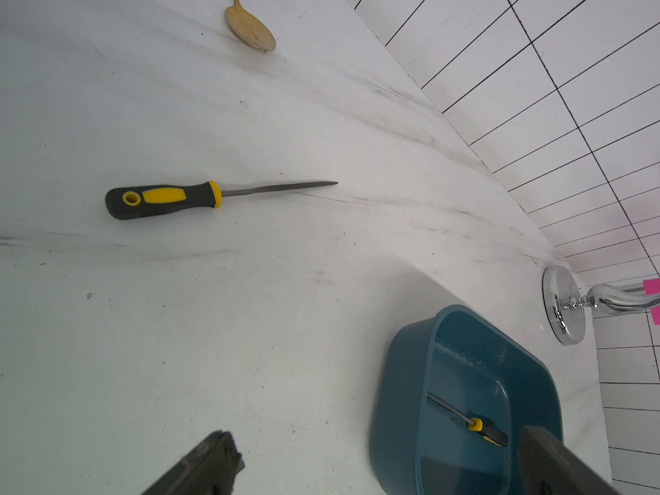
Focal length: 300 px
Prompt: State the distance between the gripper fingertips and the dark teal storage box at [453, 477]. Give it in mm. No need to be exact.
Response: 277 millimetres

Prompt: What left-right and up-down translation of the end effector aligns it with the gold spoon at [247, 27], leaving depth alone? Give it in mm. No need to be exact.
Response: 101 millimetres to the left, 145 millimetres up

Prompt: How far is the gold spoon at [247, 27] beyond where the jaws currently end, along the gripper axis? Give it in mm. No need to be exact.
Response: 254 millimetres

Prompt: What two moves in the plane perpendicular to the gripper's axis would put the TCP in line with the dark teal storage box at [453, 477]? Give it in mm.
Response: 90 millimetres to the right, 231 millimetres down

